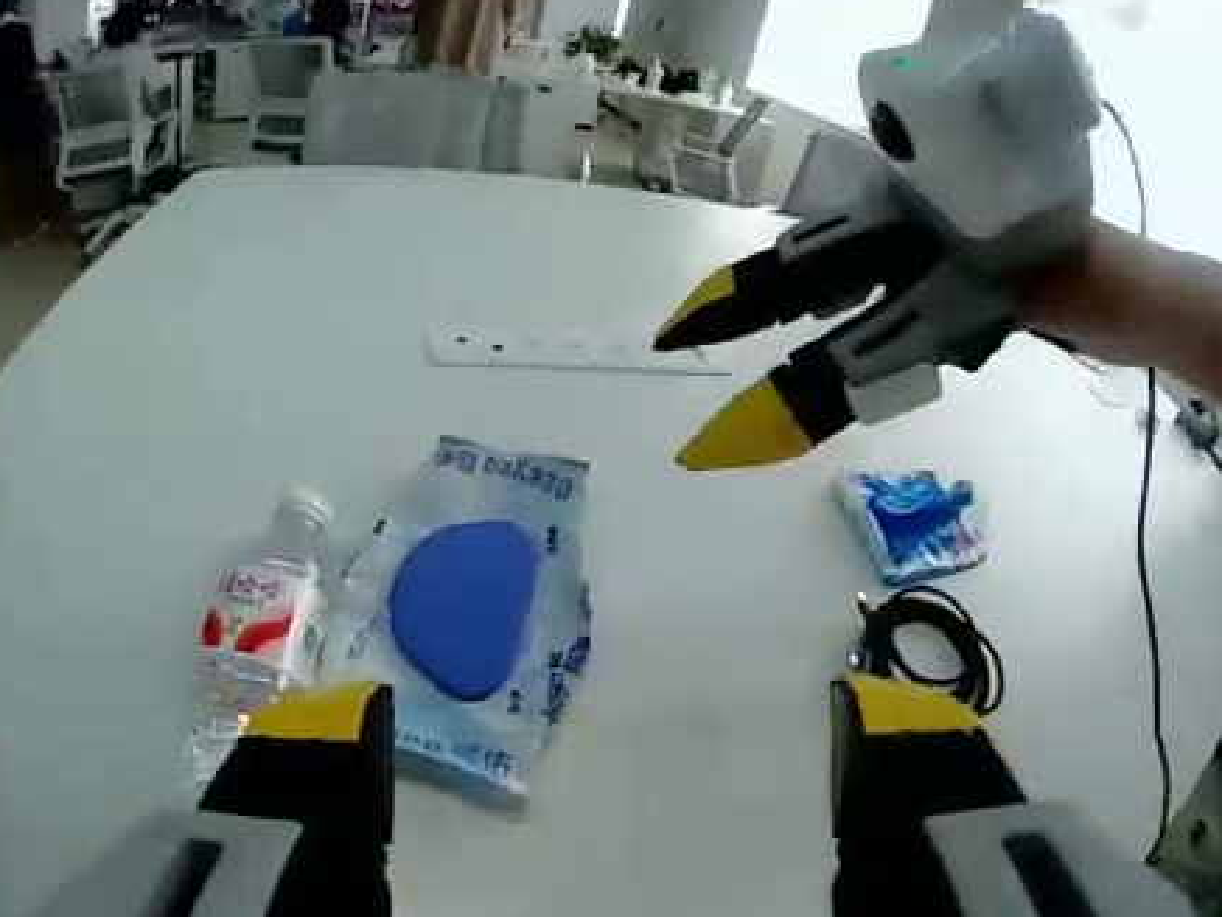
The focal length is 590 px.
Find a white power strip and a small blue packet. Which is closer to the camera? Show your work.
White power strip: at (449, 349), depth ~ 49.3 cm
Small blue packet: at (917, 520), depth ~ 41.4 cm
Comparison: 41.4 < 49.3
Closer to the camera: small blue packet
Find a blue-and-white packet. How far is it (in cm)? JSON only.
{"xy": [480, 744], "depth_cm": 23.9}
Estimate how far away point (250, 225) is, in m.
0.629
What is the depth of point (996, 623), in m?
0.370
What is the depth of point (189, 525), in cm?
28.9
